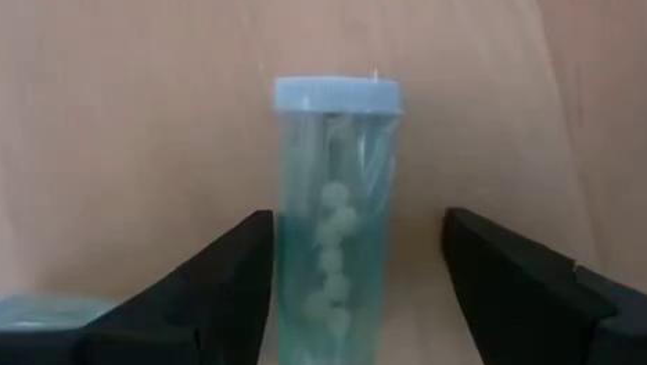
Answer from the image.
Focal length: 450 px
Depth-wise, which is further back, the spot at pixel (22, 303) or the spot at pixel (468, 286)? the spot at pixel (22, 303)
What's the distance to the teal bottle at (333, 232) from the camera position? around 10.5 cm
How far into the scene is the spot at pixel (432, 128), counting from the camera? around 11.2 cm
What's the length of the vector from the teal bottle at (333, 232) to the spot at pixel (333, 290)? around 1.4 cm
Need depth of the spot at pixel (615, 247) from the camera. around 11.2 cm
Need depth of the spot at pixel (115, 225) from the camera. around 11.8 cm
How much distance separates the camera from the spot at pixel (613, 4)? around 10.7 cm
